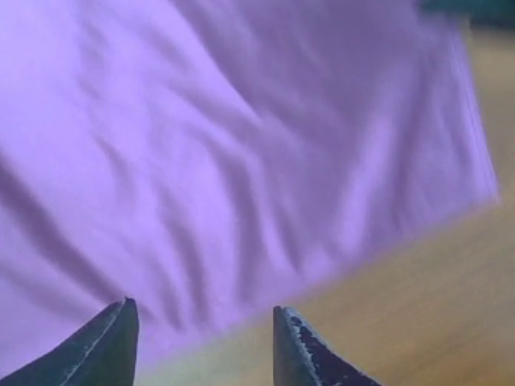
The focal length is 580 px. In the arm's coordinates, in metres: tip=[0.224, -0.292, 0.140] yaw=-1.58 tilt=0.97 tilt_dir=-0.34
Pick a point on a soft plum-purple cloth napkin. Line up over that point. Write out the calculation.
Soft plum-purple cloth napkin: at (55, 91)
Where the gripper would land: (89, 292)
Error right in the image ≈ -0.018 m
Error up in the image ≈ 0.090 m
Image right, in the arm's axes = (cos(yaw), sin(yaw)) = (cos(-1.58), sin(-1.58)) = (-0.009, -1.000)
Image up, in the arm's axes = (-sin(yaw), cos(yaw)) = (1.000, -0.009)
Move = error right × image right + error up × image up = -0.018 × (-0.009, -1.000) + 0.090 × (1.000, -0.009) = (0.090, 0.017) m
Goal = tip + move = (0.224, -0.292) + (0.090, 0.017) = (0.314, -0.275) m
Distance to move = √(0.090² + 0.017²) = 0.092 m
Lined up to begin with (within 0.02 m)? 0.092 ≥ 0.02, so no
